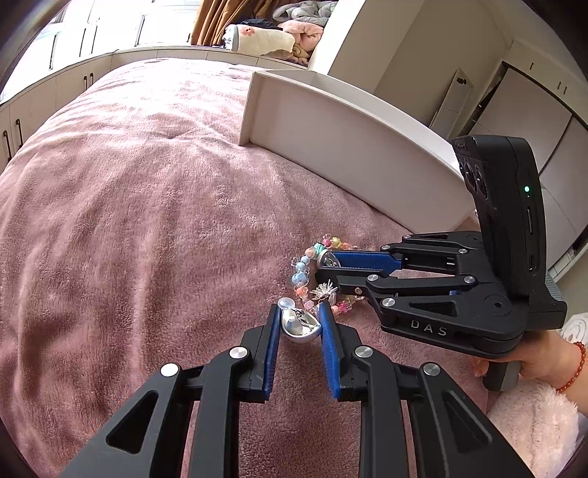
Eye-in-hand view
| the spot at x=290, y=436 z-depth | 0.092 m. |
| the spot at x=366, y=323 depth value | 0.156 m. |
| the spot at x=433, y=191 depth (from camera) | 0.201 m. |
